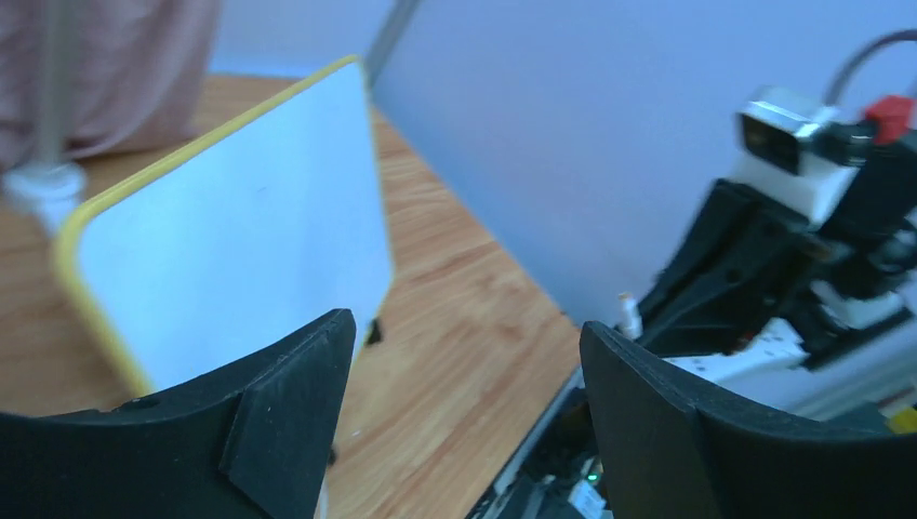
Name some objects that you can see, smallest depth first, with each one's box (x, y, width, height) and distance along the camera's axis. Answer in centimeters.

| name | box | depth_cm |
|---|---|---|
| white board | [57, 58, 337, 334] | 32.4 |
| white pole stand | [2, 162, 85, 75] | 41.8 |
| pink curtain | [0, 0, 221, 170] | 42.0 |
| white board | [374, 0, 543, 411] | 81.6 |

